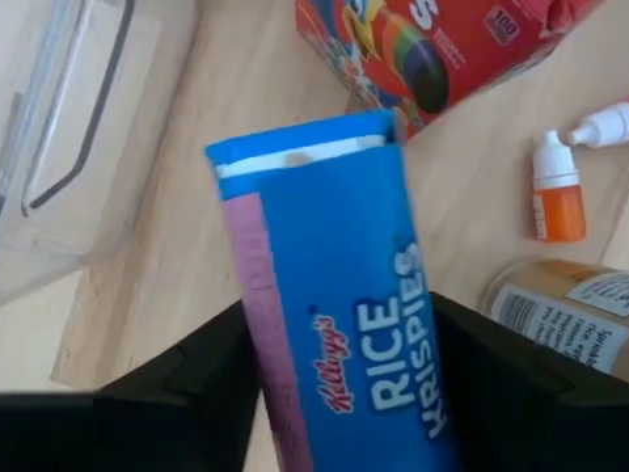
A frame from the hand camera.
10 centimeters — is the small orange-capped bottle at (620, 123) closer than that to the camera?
No.

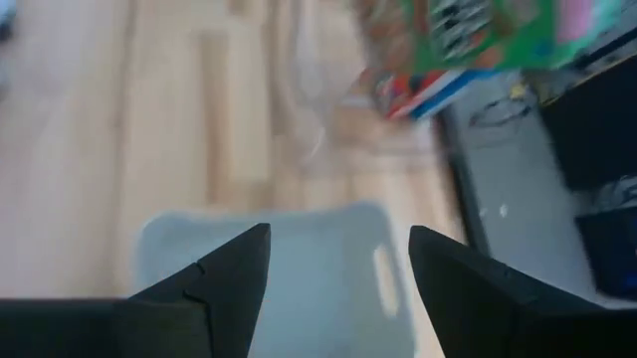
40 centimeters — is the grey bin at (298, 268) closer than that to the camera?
Yes.

